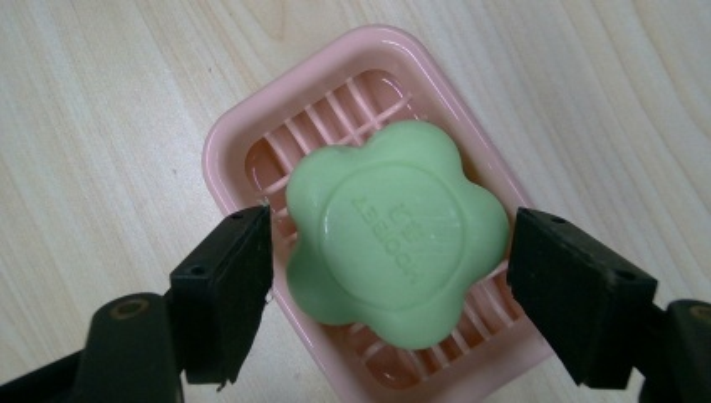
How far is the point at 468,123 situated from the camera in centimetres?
11.8

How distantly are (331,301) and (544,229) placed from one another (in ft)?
0.186

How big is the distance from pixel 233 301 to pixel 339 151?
0.161 feet

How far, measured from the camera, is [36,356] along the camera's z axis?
0.511 feet

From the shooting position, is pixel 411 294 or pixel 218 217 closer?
pixel 411 294

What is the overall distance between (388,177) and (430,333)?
0.043m

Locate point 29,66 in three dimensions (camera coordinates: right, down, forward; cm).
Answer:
(-14.3, -5.9, 15.9)

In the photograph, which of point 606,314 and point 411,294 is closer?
point 606,314

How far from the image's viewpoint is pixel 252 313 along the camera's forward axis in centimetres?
8.1

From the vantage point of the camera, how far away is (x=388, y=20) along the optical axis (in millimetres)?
151

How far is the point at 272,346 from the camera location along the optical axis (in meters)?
0.151

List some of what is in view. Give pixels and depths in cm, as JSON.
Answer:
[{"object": "green flower-shaped soap", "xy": [394, 230], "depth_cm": 9.7}, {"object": "pink soap dish", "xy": [243, 133], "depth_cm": 12.2}]

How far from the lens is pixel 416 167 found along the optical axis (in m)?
0.097

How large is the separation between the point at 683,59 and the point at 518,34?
0.065 metres

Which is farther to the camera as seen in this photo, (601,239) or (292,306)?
(601,239)

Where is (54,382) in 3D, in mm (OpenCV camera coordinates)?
(-47, 28, 56)

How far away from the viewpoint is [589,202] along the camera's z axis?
0.480 ft

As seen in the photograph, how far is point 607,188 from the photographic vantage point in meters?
0.146
